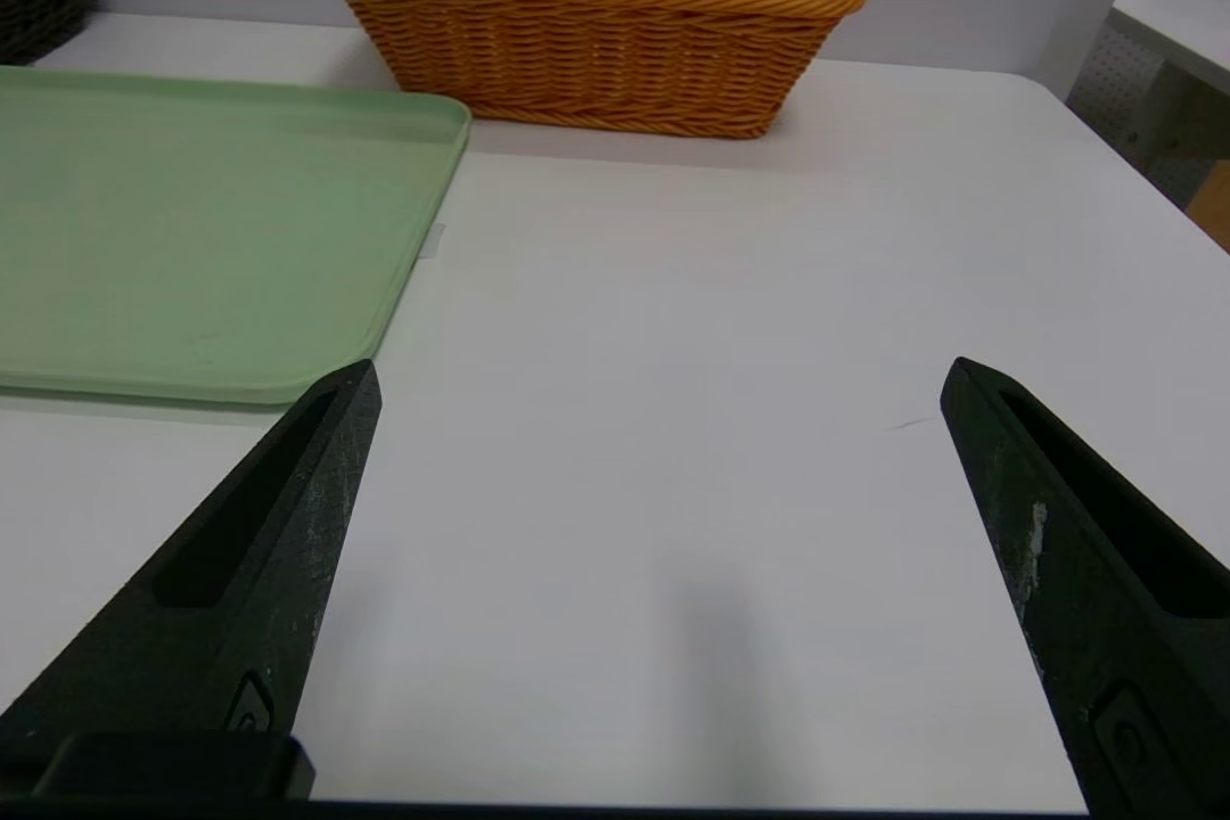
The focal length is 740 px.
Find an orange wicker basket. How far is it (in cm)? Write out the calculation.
Location: (599, 63)
Endpoints: (390, 70), (805, 70)
Size in pixels = 805 - 390 = 415 px
Real size ≈ 23.6 cm
Depth = focal length · real size / size in pixels = 740 · 23.6 / 415 = 42.1 cm
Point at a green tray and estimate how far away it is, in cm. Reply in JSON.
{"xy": [123, 227], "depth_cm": 33.4}
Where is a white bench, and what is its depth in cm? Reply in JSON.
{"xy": [724, 341], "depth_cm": 29.6}
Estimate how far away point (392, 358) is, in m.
0.280
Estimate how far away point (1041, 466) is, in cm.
9.1
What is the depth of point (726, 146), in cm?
43.2
